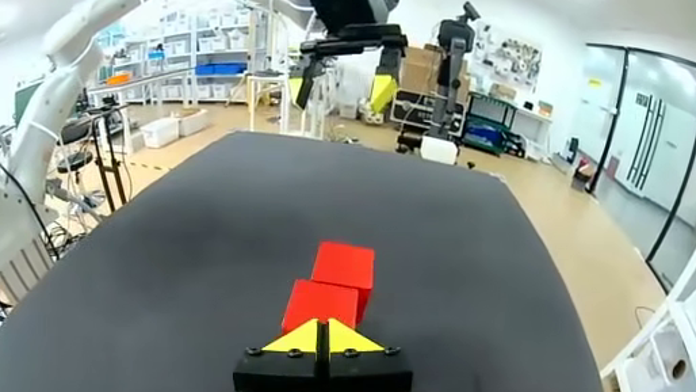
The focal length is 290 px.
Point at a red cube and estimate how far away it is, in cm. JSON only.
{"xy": [344, 265], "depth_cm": 14.8}
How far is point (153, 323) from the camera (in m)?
0.216
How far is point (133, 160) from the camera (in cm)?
222.0
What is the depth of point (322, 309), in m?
0.123
